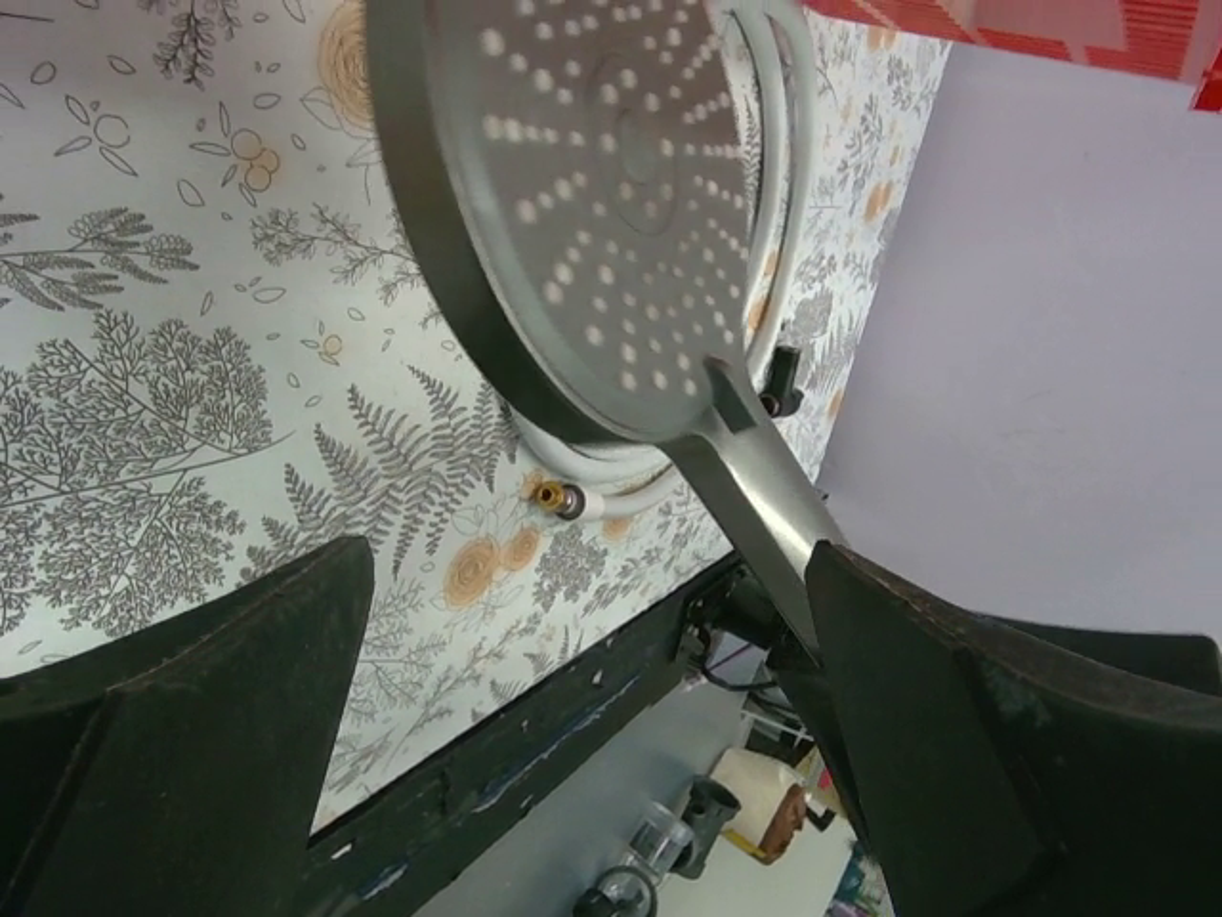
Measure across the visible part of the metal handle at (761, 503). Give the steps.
Physical span ≈ 2.5 cm
Edges: (725, 530), (804, 473)
Span in the image = sqrt((804 - 725)^2 + (530 - 473)^2) = 97 px
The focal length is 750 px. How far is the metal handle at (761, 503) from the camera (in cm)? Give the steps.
Distance from the camera = focal length * physical span / span in the image = 750 * 2.5 / 97 = 19.3 cm
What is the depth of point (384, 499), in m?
0.318
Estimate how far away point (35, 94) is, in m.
0.174
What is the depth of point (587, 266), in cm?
12.6
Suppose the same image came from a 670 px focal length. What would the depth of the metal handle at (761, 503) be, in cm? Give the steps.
Distance from the camera = focal length * physical span / span in the image = 670 * 2.5 / 97 = 17.3 cm
